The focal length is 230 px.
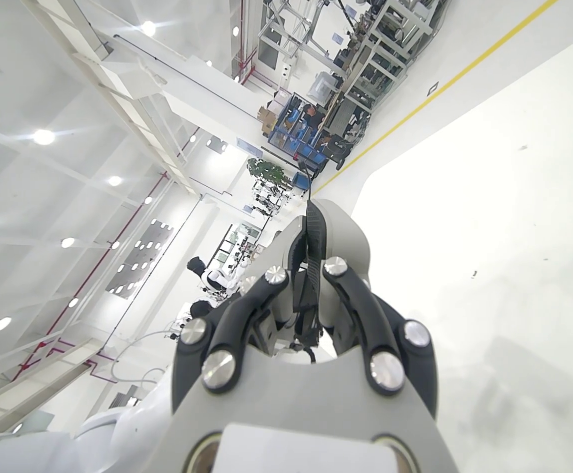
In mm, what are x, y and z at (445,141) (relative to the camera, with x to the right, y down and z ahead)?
(370, -222, 462)

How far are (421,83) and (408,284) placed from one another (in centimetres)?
304.9

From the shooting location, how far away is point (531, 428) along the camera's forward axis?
0.638ft

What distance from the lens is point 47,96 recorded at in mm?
3584

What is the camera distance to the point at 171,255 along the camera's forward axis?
266.58 inches

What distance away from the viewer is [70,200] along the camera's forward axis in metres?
4.820

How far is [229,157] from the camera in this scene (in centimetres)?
645.3

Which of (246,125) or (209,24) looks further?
(209,24)

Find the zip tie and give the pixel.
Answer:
[310, 189]

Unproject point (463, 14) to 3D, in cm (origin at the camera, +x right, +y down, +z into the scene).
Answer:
(197.6, -248.5, 205.2)

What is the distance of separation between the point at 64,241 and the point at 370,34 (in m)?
7.043

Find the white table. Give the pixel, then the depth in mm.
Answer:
(492, 226), 290 mm

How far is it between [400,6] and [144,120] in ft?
15.579

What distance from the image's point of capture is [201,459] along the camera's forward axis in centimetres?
5.6

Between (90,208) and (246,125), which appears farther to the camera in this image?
(90,208)

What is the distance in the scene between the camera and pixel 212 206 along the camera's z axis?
22.868 ft

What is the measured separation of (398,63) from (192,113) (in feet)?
12.116

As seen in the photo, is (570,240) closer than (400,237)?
Yes

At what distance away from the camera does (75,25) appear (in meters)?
2.784
